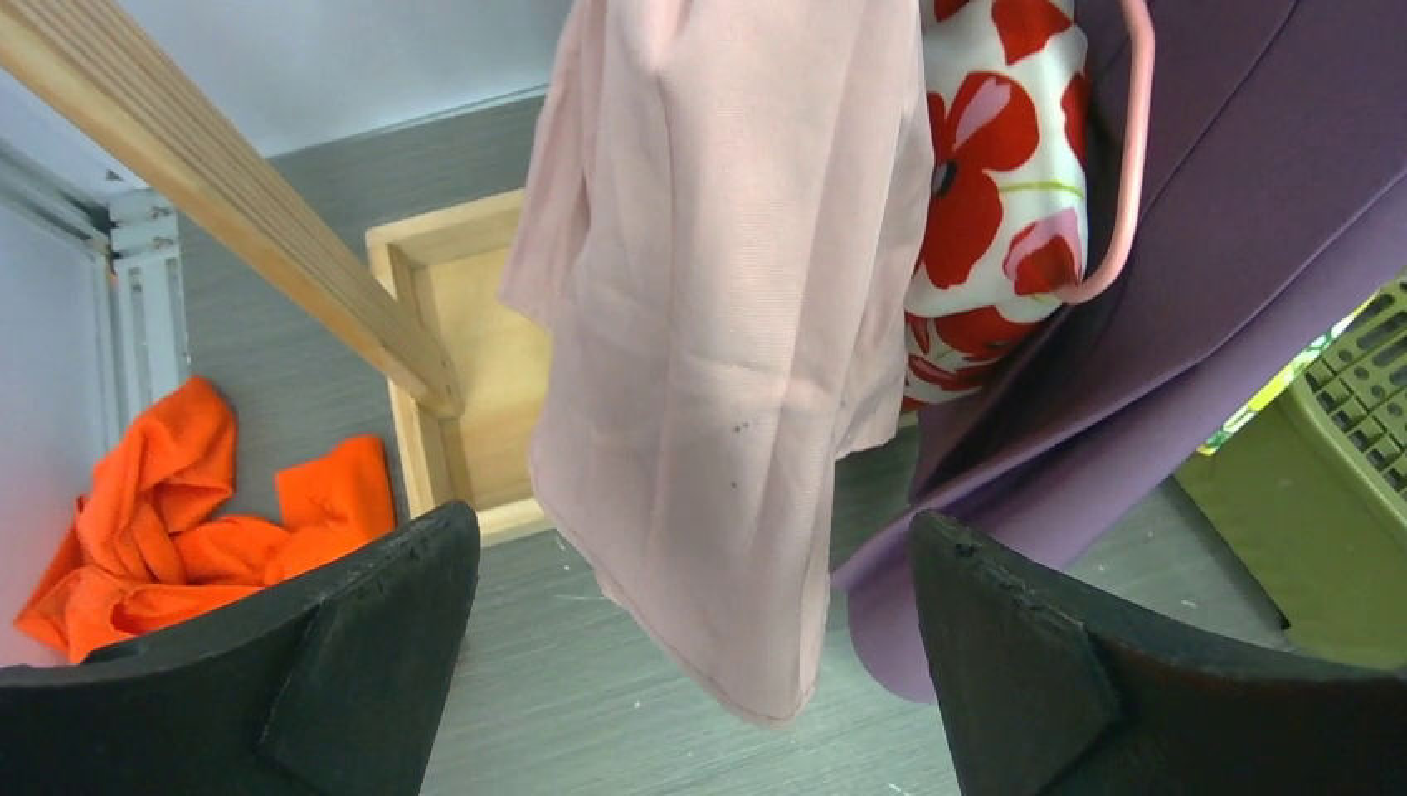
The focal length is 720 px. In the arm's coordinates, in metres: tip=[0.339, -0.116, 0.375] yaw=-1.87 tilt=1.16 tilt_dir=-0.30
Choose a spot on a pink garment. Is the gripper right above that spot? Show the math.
Pink garment: at (714, 330)
Where the gripper would land: (690, 488)
Offset right in the image ≈ 0.005 m
Offset up in the image ≈ 0.024 m
Image right, in the arm's axes = (cos(yaw), sin(yaw)) = (cos(-1.87), sin(-1.87)) = (-0.295, -0.956)
Image up, in the arm's axes = (-sin(yaw), cos(yaw)) = (0.956, -0.295)
Move = offset right · image right + offset up · image up = 0.005 · (-0.295, -0.956) + 0.024 · (0.956, -0.295) = (0.021, -0.012) m
Target = tip + move = (0.339, -0.116) + (0.021, -0.012) = (0.360, -0.128) m
Length of the move = √(0.021² + (-0.012)²) = 0.024 m
Lined up (within 0.02 m)? 0.024 ≥ 0.02, so no
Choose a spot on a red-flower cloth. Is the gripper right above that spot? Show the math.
Red-flower cloth: at (988, 183)
Where the gripper would land: (690, 488)
Offset right in the image ≈ 0.081 m
Offset up in the image ≈ 0.089 m
Image right, in the arm's axes = (cos(yaw), sin(yaw)) = (cos(-1.87), sin(-1.87)) = (-0.295, -0.956)
Image up, in the arm's axes = (-sin(yaw), cos(yaw)) = (0.956, -0.295)
Move = offset right · image right + offset up · image up = 0.081 · (-0.295, -0.956) + 0.089 · (0.956, -0.295) = (0.061, -0.104) m
Target = tip + move = (0.339, -0.116) + (0.061, -0.104) = (0.400, -0.220) m
Length of the move = √(0.061² + (-0.104)²) = 0.121 m
Lined up (within 0.02 m)? 0.121 ≥ 0.02, so no
